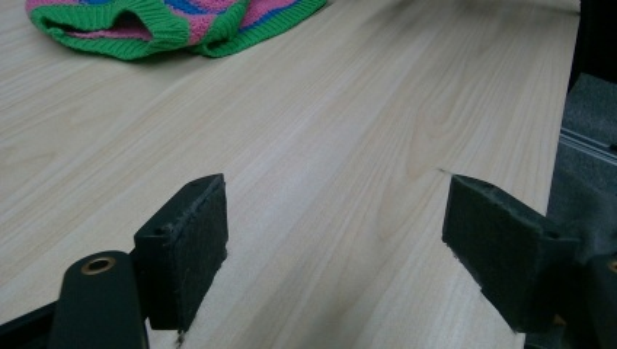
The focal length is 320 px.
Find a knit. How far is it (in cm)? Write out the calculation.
Location: (127, 29)
Opposite edges: (41, 29), (287, 29)
Size in pixels = 287 - 41 = 246 px
Actual size ≈ 17.4 cm
Depth = focal length * actual size / size in pixels = 320 * 17.4 / 246 = 22.6 cm
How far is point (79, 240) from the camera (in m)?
0.14
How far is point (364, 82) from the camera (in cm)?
22.3
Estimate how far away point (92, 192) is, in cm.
15.7
